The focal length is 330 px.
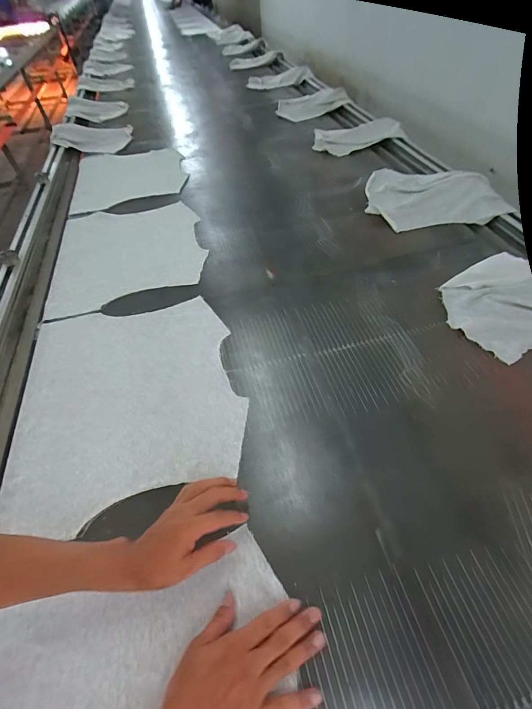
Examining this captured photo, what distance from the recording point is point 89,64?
5.788 feet

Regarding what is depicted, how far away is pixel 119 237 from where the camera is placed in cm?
96.0

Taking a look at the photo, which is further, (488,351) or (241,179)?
(241,179)

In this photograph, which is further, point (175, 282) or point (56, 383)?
point (175, 282)

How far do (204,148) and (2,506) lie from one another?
139.3 centimetres

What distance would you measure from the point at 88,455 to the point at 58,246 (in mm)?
703

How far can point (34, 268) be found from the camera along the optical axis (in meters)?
0.881

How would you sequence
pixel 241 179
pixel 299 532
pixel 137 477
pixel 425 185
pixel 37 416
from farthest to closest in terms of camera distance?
pixel 241 179, pixel 425 185, pixel 37 416, pixel 137 477, pixel 299 532

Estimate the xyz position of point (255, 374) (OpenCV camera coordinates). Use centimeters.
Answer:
(-2.0, 3.8, 63.3)

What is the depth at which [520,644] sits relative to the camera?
1.230 feet

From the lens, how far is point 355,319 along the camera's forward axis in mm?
698

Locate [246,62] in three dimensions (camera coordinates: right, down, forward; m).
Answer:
(-0.121, -1.849, 2.106)

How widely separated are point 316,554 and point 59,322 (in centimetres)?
69.6

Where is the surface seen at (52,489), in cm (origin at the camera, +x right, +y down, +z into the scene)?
(-33.0, 20.9, 51.5)

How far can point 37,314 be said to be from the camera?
78.1cm

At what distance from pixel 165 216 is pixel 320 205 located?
0.471m

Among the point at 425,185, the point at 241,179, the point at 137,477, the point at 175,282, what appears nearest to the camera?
the point at 137,477

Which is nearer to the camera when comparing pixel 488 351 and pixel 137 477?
pixel 137 477

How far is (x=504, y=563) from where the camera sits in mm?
418

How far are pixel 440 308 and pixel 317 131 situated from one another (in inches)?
37.10

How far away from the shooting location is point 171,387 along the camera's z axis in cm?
63.2

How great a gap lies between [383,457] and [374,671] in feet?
0.823

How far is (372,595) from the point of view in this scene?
1.342ft
